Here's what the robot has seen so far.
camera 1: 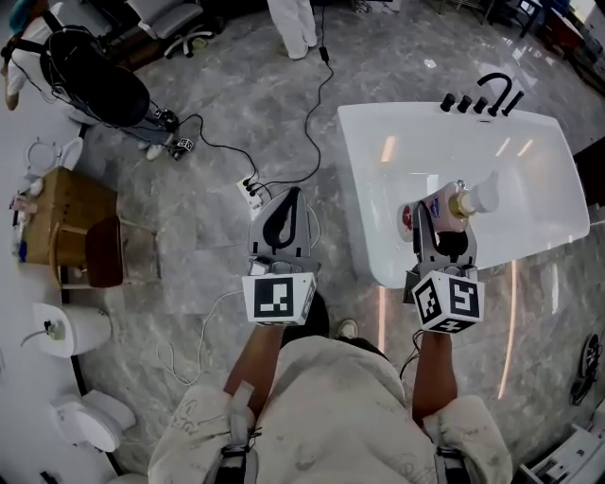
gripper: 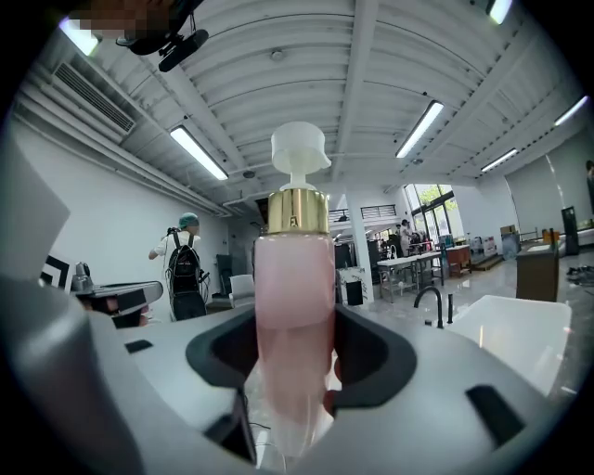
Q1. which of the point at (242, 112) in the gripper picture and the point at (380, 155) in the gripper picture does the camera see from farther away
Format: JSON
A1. {"estimate": "point at (380, 155) in the gripper picture"}

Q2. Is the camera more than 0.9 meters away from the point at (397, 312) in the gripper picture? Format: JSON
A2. {"estimate": true}

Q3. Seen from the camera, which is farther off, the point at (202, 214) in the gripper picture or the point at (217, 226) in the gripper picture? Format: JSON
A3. {"estimate": "point at (217, 226) in the gripper picture"}

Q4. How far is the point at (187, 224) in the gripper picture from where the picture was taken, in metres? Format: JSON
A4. {"estimate_m": 1.31}

